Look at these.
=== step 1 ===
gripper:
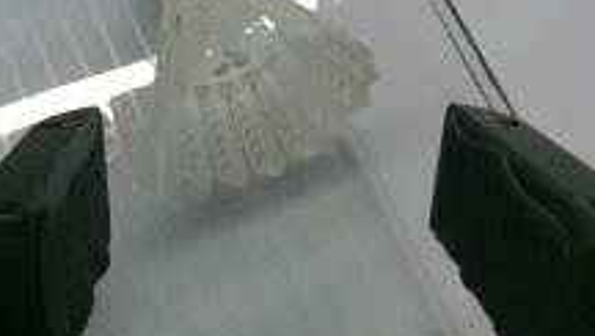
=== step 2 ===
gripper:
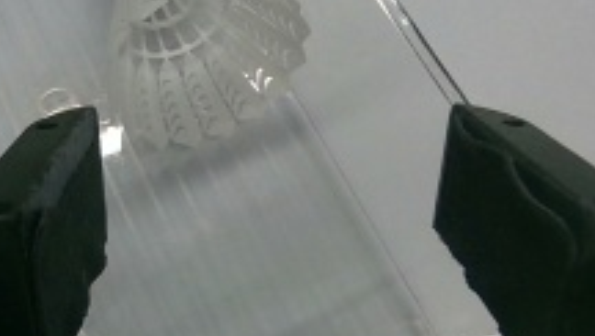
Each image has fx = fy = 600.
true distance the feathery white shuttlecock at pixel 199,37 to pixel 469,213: 13cm
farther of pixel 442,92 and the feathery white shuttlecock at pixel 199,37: Pixel 442,92
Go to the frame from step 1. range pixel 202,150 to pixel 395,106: 7cm
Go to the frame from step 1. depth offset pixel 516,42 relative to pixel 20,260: 15cm
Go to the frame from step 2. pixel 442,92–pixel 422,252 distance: 6cm
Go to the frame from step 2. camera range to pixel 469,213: 10cm
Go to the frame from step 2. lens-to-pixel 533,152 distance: 9cm
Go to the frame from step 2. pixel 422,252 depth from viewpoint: 21cm
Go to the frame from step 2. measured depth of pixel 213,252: 19cm
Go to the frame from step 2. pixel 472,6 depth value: 25cm
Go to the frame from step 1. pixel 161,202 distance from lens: 18cm
